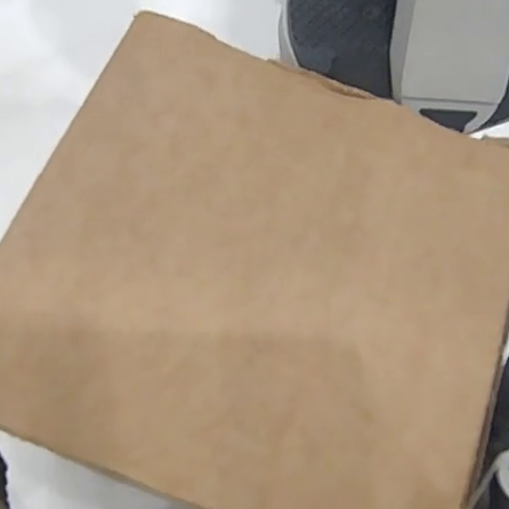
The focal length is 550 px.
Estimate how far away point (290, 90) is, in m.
0.104
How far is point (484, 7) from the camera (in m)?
0.093
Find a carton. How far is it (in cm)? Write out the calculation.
Location: (244, 283)
Opposite edges: (26, 198), (494, 380)
Size in pixels = √((494 - 26)² + (380 - 198)²) = 502 px
Actual size ≈ 8.4 cm
Depth = focal length · actual size / size in pixels = 550 · 8.4 / 502 = 9.2 cm
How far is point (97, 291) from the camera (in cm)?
8.8
